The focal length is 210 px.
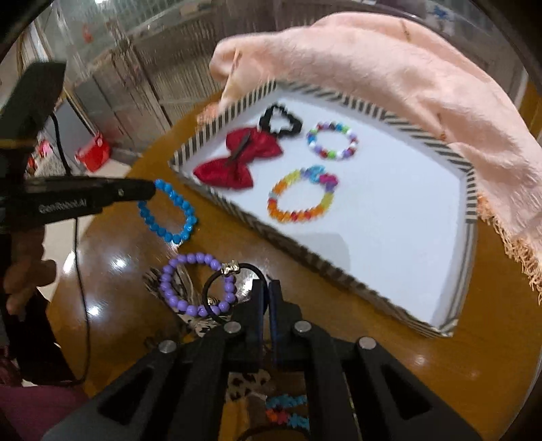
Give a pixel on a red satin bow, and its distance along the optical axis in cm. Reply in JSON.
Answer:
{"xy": [236, 159], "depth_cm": 22.4}

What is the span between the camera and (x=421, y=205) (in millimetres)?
180

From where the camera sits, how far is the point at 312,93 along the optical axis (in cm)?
25.7

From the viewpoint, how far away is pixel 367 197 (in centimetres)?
19.5

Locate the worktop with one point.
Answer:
(423, 373)

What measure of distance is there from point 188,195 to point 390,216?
0.226 m

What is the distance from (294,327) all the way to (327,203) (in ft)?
0.481

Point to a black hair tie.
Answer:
(252,267)

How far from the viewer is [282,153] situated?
236mm

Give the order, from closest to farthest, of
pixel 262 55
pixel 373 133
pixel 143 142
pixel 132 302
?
1. pixel 132 302
2. pixel 373 133
3. pixel 262 55
4. pixel 143 142

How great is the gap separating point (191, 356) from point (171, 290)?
0.355ft

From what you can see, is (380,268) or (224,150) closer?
(380,268)

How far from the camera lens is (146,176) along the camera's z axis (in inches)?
10.63

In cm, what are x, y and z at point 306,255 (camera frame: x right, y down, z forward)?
(3.4, 1.9, 15.9)

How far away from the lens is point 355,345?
6.6cm

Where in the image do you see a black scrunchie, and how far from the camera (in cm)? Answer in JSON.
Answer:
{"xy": [271, 115], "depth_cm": 26.5}

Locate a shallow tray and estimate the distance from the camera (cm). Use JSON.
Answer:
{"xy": [216, 118], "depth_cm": 23.8}

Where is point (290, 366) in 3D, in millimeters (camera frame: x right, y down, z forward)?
(11, 51, 66)

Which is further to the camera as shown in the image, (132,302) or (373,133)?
(373,133)

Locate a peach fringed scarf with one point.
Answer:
(406, 67)

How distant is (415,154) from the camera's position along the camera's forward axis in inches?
8.26

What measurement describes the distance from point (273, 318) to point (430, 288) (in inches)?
6.52

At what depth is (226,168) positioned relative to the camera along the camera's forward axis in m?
0.217
